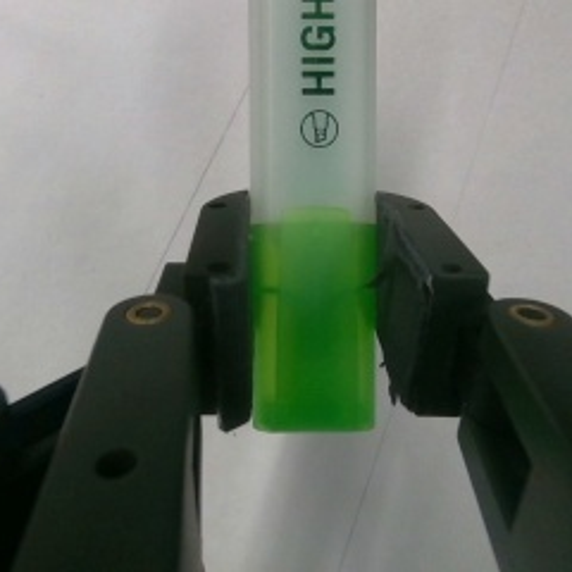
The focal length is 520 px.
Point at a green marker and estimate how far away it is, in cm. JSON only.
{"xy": [313, 34], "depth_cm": 9.0}
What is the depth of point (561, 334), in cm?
7.5
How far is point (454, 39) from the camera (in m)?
0.210
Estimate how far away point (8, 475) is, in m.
0.063
